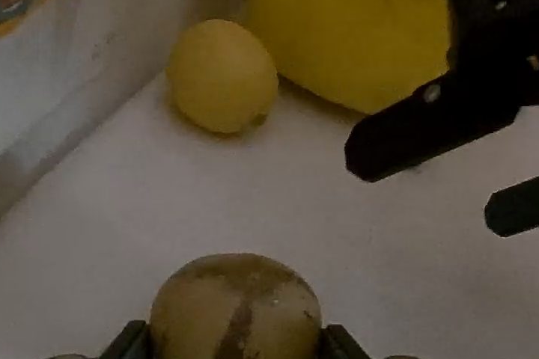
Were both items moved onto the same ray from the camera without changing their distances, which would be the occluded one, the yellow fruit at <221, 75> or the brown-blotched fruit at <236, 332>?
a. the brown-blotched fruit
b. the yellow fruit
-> b.
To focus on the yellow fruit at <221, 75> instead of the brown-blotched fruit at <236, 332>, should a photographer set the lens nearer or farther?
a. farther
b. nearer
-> a.
